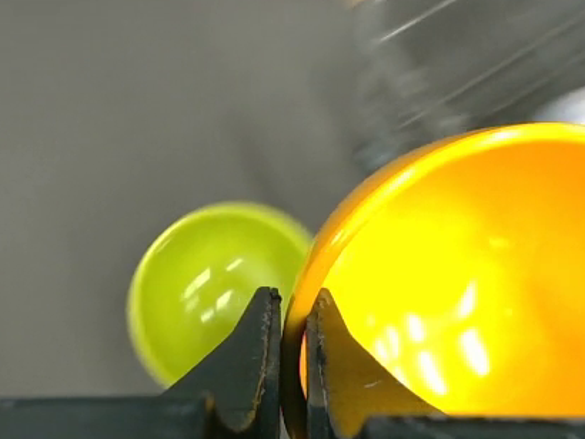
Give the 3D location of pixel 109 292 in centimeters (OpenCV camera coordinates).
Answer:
(-13.2, 5.3, 39.9)

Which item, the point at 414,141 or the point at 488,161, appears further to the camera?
the point at 414,141

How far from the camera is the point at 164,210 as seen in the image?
0.41m

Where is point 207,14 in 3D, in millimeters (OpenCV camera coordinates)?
(-70, -168, 460)

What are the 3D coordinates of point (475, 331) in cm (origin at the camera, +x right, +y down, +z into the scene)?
(5.7, 3.5, 17.3)

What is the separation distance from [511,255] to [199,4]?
0.38 metres

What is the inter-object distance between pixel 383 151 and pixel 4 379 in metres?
0.31

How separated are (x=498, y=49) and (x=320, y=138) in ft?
0.51

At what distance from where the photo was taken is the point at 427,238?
164mm

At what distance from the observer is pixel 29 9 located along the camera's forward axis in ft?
1.56

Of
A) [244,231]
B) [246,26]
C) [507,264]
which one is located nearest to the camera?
[507,264]

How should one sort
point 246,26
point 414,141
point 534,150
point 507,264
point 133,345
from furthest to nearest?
1. point 246,26
2. point 414,141
3. point 133,345
4. point 507,264
5. point 534,150

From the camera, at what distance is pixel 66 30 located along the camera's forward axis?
466 mm

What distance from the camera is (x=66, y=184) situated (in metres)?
0.42

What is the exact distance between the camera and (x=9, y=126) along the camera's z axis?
44.4cm

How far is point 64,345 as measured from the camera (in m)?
0.39

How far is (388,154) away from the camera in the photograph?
385mm

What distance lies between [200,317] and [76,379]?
129mm

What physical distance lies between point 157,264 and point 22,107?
0.759ft

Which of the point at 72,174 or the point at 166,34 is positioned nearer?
the point at 72,174

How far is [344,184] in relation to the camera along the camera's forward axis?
0.41m

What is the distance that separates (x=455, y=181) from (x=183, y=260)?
7.70 inches

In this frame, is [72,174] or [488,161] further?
[72,174]
